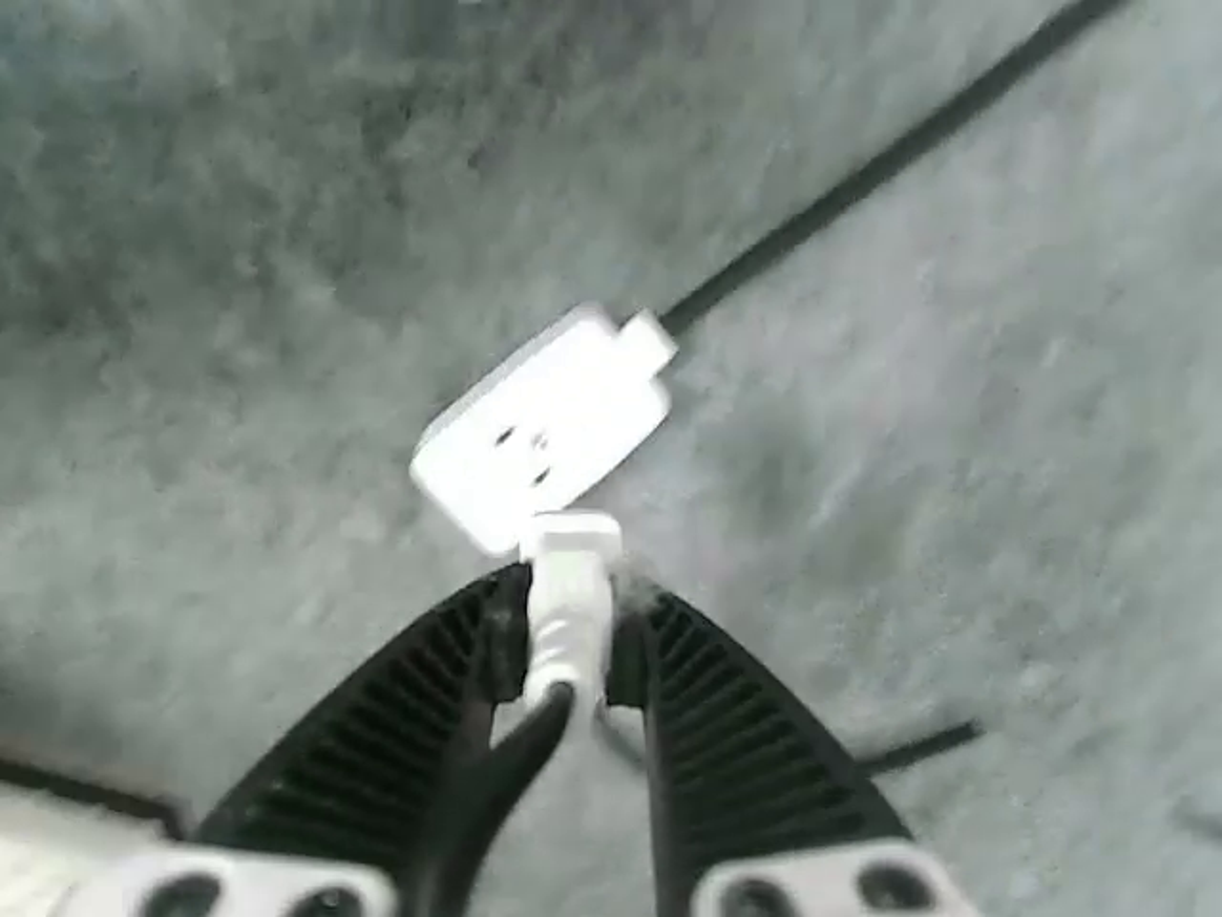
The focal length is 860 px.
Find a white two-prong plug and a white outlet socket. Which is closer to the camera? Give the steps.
White two-prong plug: at (569, 553), depth ≈ 13.1 cm
White outlet socket: at (543, 428), depth ≈ 19.3 cm
Depths: 13.1 < 19.3
Answer: white two-prong plug
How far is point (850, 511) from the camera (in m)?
0.209
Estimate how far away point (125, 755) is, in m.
0.233
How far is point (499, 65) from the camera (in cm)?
17.0
